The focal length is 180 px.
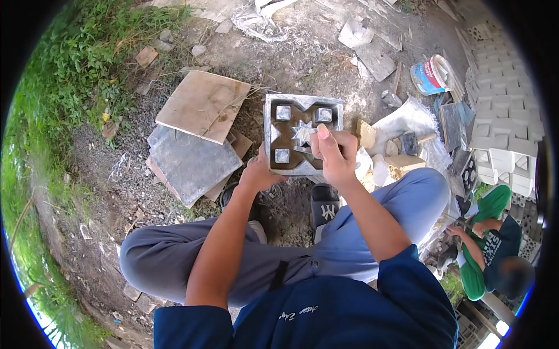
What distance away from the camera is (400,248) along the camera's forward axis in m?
0.280

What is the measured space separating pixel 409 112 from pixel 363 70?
0.287 metres

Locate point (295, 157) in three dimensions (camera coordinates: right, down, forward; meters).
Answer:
(0.062, -0.072, 0.550)

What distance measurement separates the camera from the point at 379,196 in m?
0.412

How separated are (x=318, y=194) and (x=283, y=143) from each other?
0.742 feet

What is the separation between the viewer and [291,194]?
65.8 cm

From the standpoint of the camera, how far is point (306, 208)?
0.663m

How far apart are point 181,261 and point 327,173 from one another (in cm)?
29.3

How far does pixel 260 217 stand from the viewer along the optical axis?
653 millimetres

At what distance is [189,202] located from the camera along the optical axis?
0.544 meters

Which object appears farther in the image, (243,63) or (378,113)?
(378,113)

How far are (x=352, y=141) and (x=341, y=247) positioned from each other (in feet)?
0.984

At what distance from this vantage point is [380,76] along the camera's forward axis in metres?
0.576

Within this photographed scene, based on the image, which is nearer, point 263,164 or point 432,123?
point 263,164

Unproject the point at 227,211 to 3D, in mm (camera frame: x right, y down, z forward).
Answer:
(-98, 63, 350)

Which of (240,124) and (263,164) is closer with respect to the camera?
(263,164)

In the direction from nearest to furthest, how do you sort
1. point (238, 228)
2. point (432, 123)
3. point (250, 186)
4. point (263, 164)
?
point (238, 228) → point (250, 186) → point (263, 164) → point (432, 123)

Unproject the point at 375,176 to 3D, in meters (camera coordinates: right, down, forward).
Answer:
(0.380, -0.017, 0.611)

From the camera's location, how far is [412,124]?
24.79 inches

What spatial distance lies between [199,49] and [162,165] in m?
0.465

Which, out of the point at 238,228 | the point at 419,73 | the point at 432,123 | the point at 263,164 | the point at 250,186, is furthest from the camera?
the point at 432,123

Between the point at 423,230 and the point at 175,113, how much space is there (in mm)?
744

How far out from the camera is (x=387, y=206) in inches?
14.30
